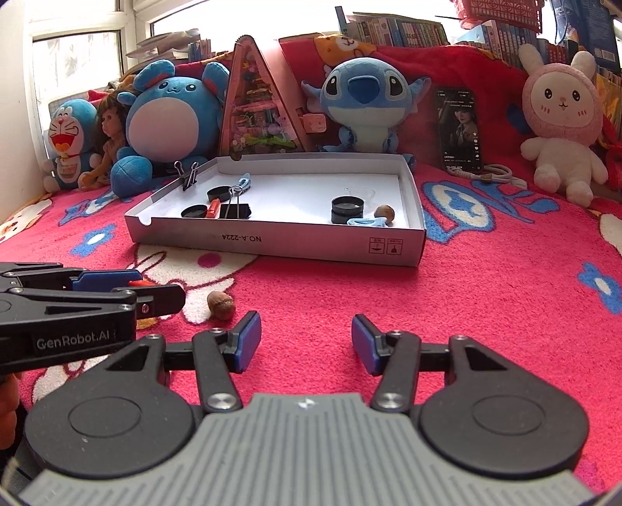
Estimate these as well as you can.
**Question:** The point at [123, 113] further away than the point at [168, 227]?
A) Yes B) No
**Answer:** A

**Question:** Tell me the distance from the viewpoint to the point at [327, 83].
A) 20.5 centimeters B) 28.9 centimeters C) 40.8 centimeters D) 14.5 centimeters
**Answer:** C

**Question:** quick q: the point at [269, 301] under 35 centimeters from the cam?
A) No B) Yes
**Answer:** B

